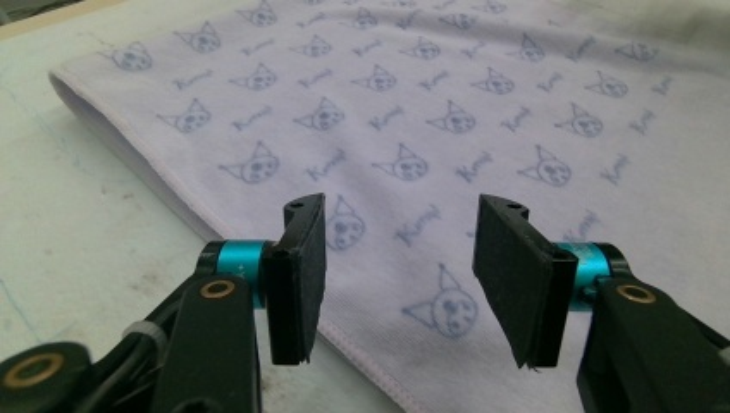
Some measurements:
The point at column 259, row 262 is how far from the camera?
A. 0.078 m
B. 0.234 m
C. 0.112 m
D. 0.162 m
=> A.
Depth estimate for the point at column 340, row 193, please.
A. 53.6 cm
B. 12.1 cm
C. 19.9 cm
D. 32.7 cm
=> C.
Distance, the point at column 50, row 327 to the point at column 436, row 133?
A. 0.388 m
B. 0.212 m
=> B.
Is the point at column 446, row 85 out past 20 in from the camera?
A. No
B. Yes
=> A.
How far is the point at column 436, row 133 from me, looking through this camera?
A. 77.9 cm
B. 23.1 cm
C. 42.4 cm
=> B.
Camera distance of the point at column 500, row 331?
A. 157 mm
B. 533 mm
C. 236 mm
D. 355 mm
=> A.
